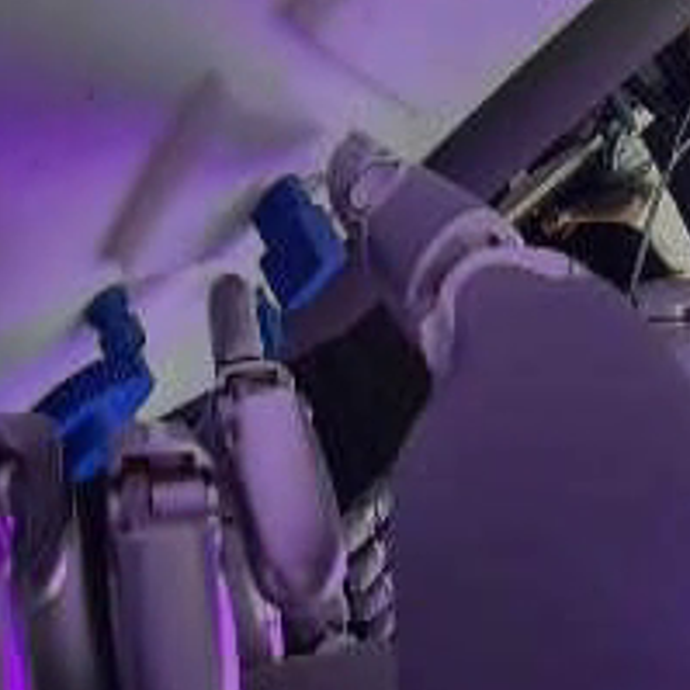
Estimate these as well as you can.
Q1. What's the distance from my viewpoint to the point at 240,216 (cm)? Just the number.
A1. 13.8

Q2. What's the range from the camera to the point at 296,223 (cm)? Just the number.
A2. 12.7

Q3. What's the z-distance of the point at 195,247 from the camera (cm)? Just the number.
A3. 12.9

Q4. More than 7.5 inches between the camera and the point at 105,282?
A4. no

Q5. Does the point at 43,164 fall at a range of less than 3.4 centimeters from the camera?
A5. no

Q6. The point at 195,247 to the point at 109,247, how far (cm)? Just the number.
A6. 2.6

